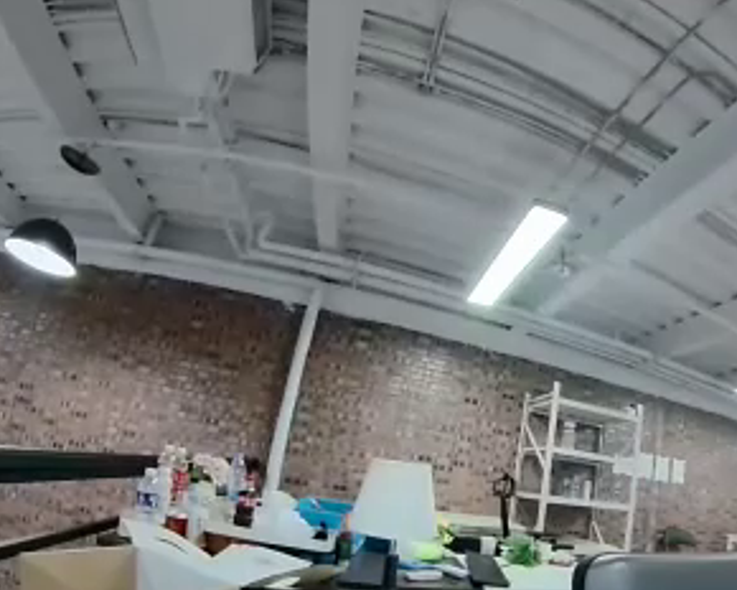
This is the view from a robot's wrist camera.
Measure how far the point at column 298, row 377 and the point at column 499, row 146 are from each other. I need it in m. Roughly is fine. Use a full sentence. The distance of the point at column 298, row 377 from the point at column 499, row 146 is about 2.31 m.
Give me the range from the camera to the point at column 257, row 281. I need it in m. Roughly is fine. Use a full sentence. Along the camera's viewing axis, the point at column 257, row 281 is 3.73 m out.
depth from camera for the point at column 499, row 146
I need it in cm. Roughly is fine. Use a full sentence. From where the picture was taken, the point at column 499, row 146 is about 230 cm away.
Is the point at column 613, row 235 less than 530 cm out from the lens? Yes
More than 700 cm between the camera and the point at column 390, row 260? No
